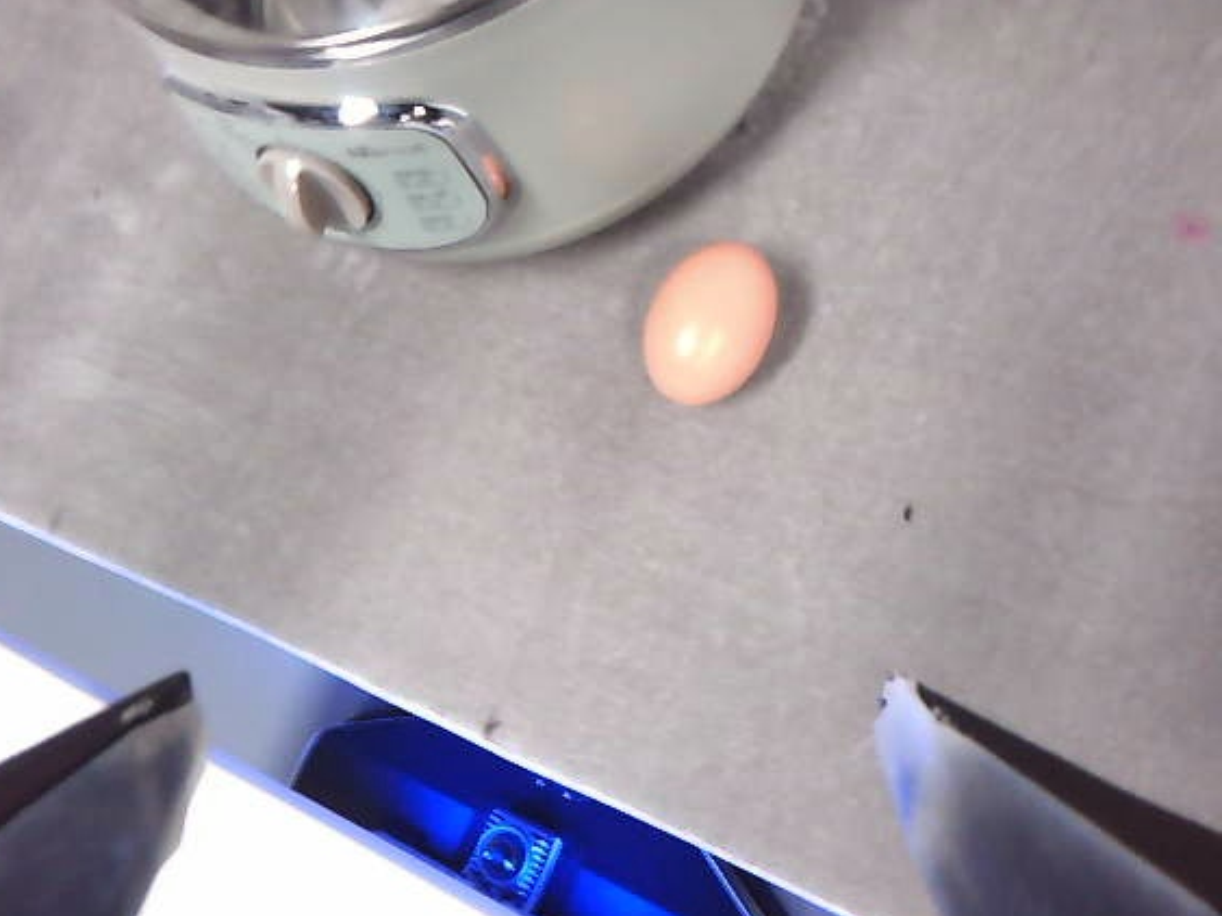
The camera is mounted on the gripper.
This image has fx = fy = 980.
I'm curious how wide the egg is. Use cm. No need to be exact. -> 4 centimetres.
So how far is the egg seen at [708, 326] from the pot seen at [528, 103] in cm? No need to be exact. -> 9 centimetres.
